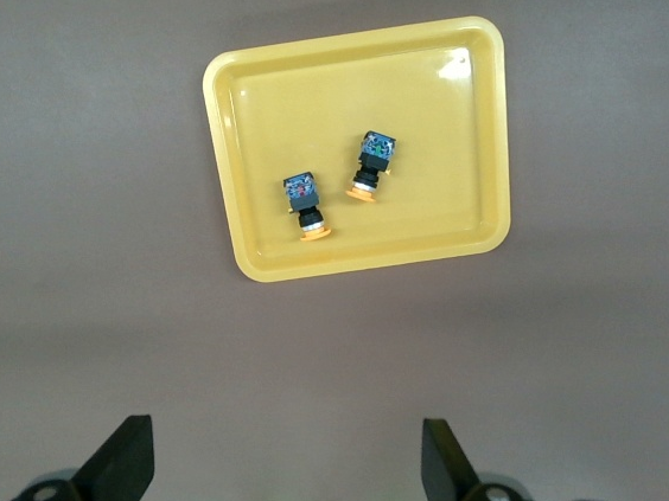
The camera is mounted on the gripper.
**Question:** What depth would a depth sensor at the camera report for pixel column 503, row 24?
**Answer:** About 52.6 cm from the camera.

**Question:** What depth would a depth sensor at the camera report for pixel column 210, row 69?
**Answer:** About 50.1 cm from the camera.

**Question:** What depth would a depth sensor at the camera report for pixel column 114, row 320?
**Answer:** About 58.7 cm from the camera.

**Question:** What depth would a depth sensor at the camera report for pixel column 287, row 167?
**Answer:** About 55.4 cm from the camera.

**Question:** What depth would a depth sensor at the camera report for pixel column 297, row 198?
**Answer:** About 53.2 cm from the camera.

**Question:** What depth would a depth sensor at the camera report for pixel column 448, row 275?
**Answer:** About 58.9 cm from the camera.

